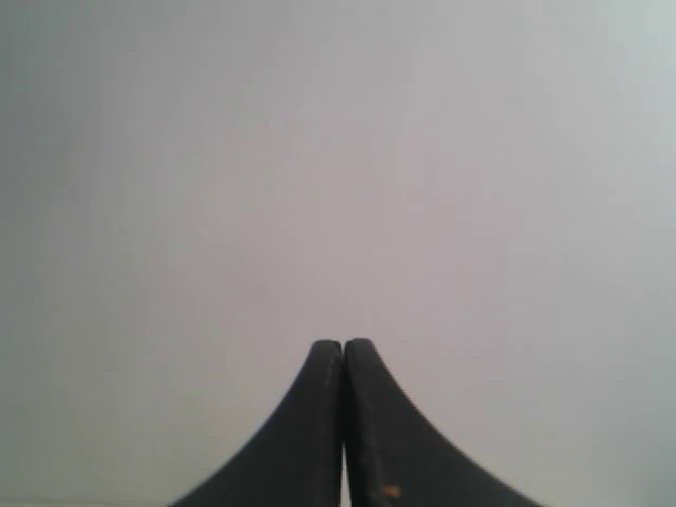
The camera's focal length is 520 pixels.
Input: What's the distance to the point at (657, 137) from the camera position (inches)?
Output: The point at (657, 137) appears at a camera distance of 24.4 inches.
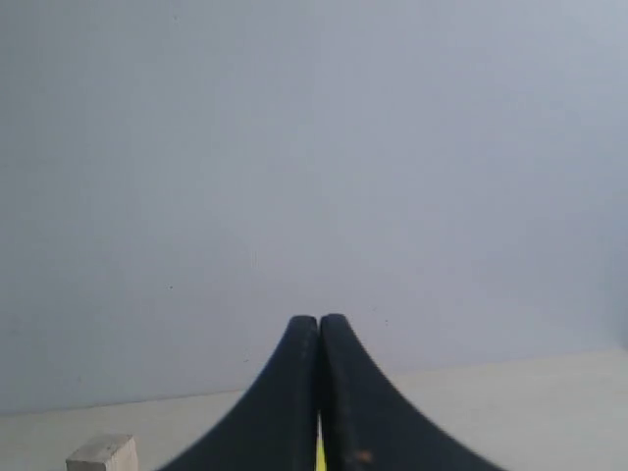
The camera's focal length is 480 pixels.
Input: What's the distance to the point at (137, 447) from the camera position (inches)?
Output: The point at (137, 447) appears at a camera distance of 23.7 inches.
